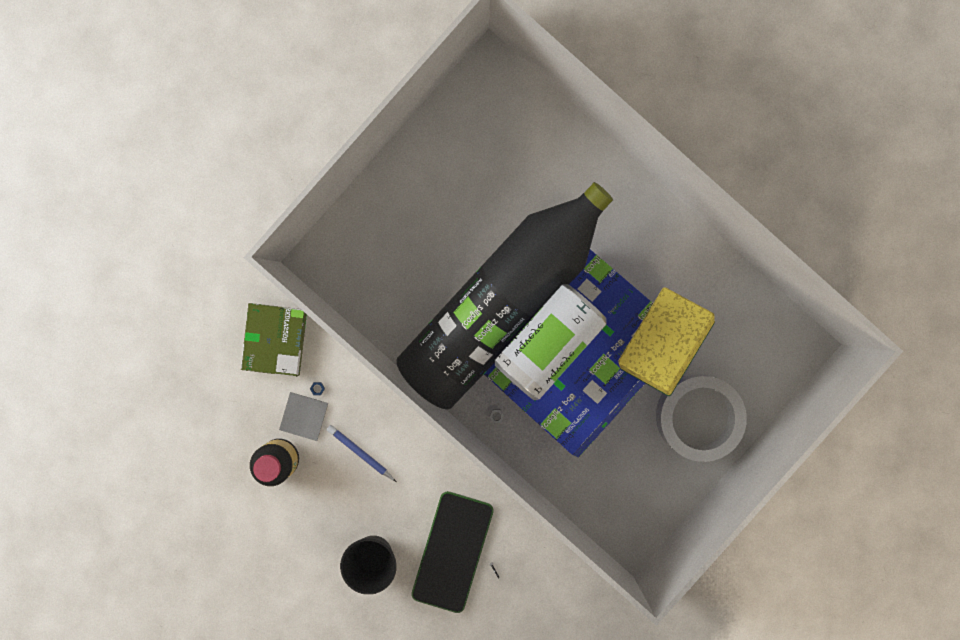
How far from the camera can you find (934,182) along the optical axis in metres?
1.67

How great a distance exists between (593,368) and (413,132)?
1.217 feet

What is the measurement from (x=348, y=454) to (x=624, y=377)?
363 millimetres

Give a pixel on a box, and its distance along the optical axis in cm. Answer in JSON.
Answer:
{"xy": [273, 339], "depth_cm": 164.7}

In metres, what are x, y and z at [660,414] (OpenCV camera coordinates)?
(0.219, 0.115, 1.632)

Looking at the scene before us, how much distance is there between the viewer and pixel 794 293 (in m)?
1.62

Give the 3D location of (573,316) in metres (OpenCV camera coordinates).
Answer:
(0.102, -0.004, 1.474)

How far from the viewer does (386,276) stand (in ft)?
5.48

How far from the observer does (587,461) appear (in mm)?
1675

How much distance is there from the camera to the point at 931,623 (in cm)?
168.2

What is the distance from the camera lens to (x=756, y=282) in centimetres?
167.1

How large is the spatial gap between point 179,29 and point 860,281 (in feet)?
2.96

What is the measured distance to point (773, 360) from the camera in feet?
5.49

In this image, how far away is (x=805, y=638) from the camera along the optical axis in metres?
1.68

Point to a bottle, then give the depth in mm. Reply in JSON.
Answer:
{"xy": [501, 299], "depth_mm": 1509}

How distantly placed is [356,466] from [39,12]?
2.254ft
